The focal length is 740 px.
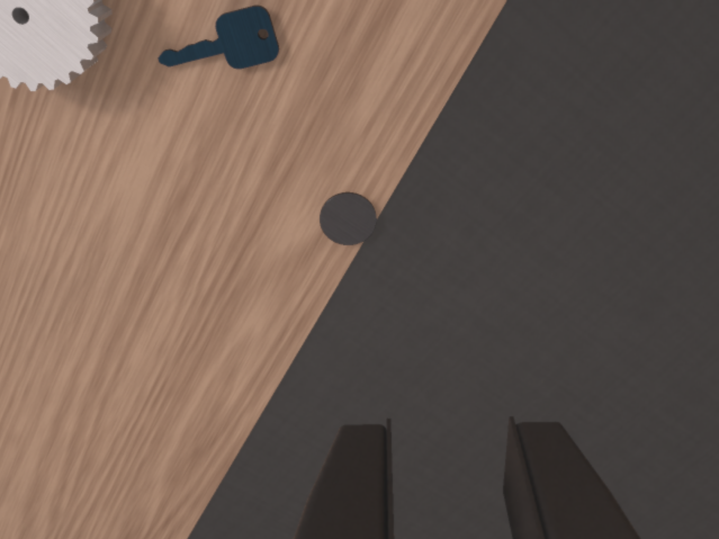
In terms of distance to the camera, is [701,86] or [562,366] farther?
[562,366]

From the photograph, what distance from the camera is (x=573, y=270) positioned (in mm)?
335

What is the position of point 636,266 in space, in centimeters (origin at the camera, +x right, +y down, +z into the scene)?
(12.6, -0.2, 33.4)

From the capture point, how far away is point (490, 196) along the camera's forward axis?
0.32m

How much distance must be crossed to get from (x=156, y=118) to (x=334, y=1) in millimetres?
85

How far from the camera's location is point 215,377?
36.2 cm

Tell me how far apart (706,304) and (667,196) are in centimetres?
6.2

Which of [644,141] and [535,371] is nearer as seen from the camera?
[644,141]

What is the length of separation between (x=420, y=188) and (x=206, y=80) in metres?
0.10

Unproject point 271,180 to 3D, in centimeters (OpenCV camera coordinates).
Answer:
(-3.7, -3.7, 31.3)

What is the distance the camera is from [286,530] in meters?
0.41

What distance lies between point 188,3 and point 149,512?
10.58 inches

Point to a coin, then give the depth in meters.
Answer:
(348, 218), 0.319 meters

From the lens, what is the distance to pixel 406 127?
11.89 inches

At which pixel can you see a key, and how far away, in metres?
[233,41], 0.282 metres

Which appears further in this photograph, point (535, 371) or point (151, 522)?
point (151, 522)

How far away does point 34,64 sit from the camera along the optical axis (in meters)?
0.27

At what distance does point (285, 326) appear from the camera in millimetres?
348

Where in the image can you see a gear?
(32, 37)

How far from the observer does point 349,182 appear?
313 millimetres
